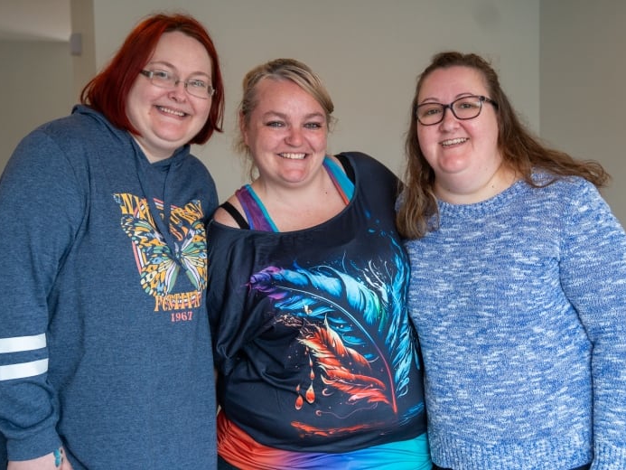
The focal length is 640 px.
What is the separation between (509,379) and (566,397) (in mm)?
123

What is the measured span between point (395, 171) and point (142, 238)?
9.69 feet

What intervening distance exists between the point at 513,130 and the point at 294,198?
0.58m

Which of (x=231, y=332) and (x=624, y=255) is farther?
(x=231, y=332)

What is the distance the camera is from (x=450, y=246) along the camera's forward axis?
1.46 m

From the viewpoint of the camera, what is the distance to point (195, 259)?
148cm

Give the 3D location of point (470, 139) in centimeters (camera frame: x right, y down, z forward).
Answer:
(35, -21, 144)

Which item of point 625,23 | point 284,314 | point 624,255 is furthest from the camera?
point 625,23

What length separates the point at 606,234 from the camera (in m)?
1.29

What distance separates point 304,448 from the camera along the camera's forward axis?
1512mm

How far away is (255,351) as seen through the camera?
1556 millimetres

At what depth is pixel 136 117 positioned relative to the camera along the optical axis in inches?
56.7

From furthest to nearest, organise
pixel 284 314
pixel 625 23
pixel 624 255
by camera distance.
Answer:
pixel 625 23 > pixel 284 314 > pixel 624 255

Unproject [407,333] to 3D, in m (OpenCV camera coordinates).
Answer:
(0.23, 0.24, 1.57)

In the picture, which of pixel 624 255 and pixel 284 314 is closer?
pixel 624 255

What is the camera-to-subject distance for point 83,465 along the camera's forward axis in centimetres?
128

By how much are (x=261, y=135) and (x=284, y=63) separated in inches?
7.9

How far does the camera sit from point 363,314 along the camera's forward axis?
151 centimetres

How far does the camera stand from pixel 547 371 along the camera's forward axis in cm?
135

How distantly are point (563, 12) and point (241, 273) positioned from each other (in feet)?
11.2

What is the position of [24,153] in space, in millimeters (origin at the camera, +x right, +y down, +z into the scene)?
(-554, -157, 1221)

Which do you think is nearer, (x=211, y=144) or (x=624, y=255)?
(x=624, y=255)

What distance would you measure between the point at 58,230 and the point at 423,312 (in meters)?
0.82
